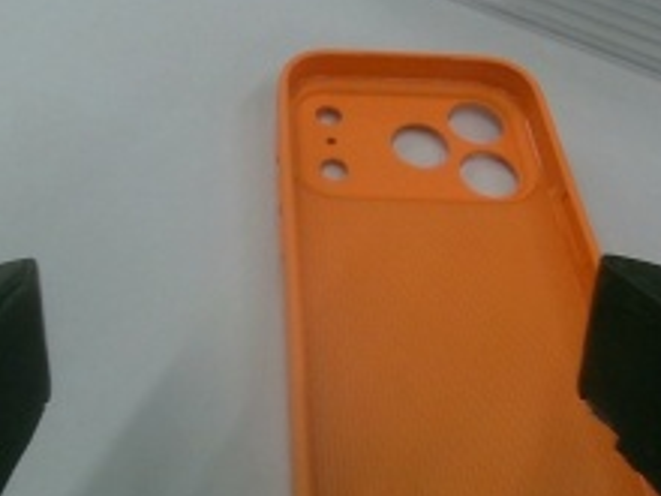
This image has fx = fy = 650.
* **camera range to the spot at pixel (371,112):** 19.5 centimetres
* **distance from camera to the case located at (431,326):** 15.7 centimetres
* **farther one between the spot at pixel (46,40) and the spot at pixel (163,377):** the spot at pixel (46,40)
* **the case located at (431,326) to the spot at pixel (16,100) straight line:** 13.1 centimetres
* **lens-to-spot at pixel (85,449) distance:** 12.5 centimetres
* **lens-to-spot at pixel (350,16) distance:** 22.7 centimetres
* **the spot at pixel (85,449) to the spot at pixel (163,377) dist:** 2.2 centimetres
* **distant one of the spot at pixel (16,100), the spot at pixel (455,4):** the spot at pixel (455,4)
